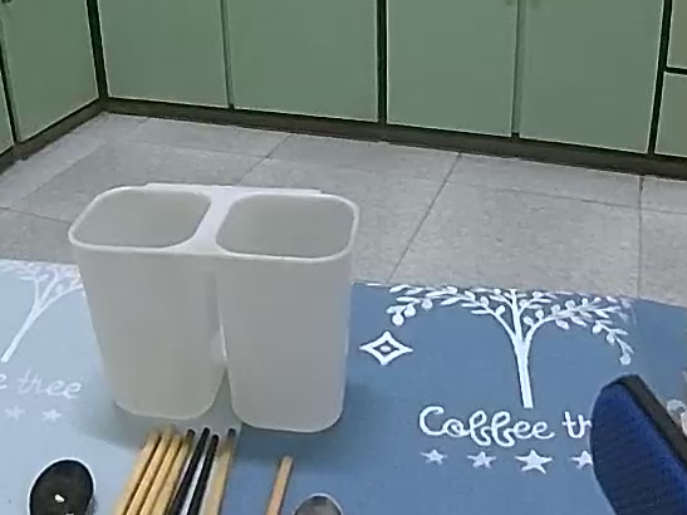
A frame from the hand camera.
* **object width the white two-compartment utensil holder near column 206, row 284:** 0.14 m.
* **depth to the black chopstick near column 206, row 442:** 0.42 m.
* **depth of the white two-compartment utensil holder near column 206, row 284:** 0.40 m.
